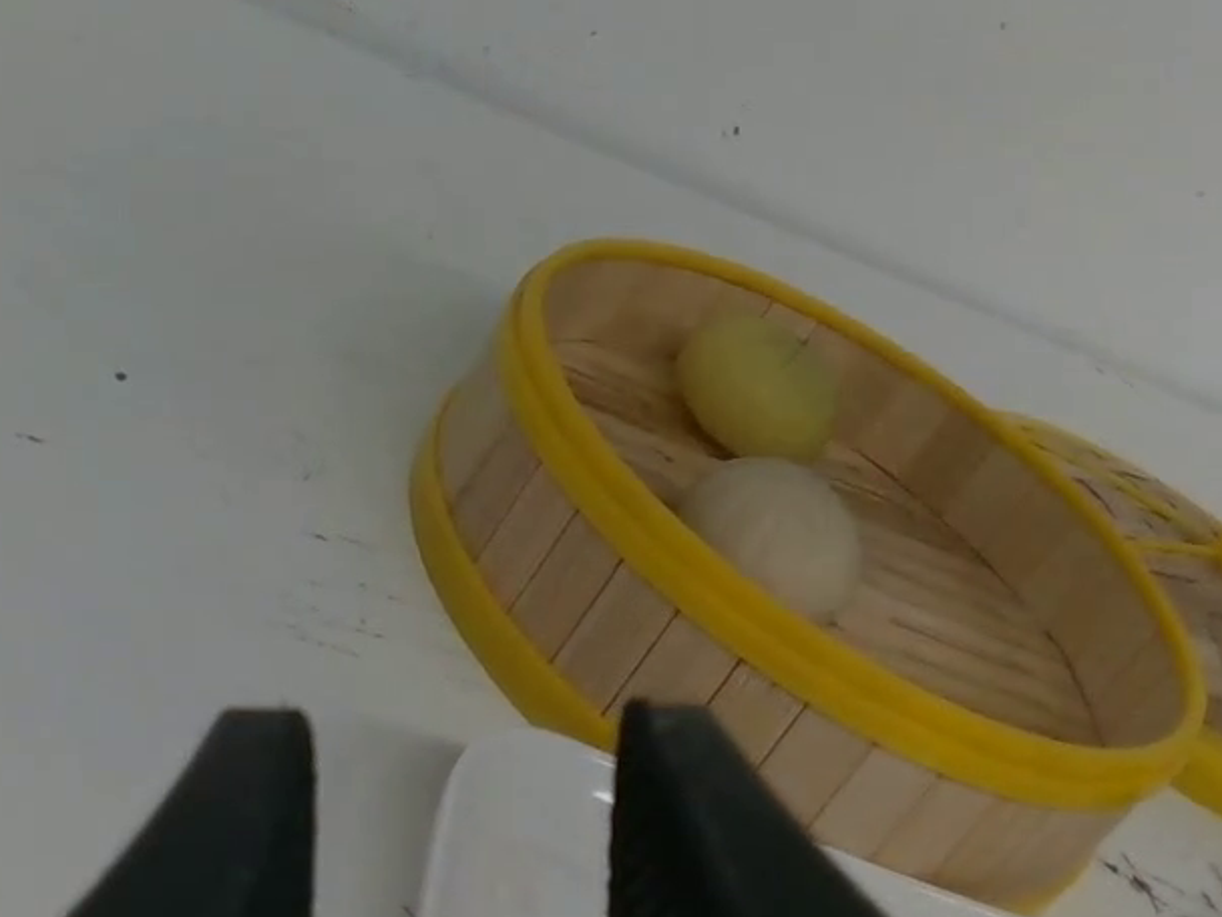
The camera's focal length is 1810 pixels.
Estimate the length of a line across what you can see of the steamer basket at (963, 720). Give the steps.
True size ≈ 21.9 cm
Edges: (441, 411), (1196, 729)
Apparent size = √((1196 − 441)² + (729 − 411)²) = 819 px
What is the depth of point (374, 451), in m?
0.534
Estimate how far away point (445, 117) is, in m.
0.791
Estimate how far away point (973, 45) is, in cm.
85.5
